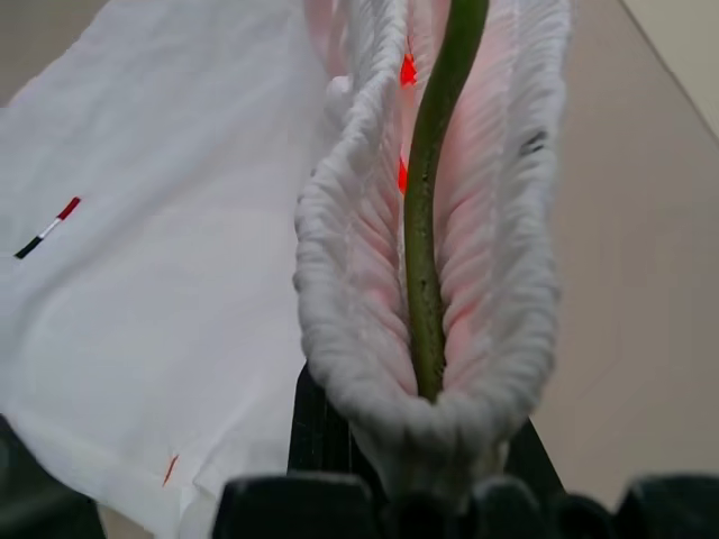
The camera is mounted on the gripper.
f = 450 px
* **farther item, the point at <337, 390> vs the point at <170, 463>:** point at <170, 463>
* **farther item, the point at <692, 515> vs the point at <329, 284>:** point at <329, 284>
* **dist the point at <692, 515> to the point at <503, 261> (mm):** 46
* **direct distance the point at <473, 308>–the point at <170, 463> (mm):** 199
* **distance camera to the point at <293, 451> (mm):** 68
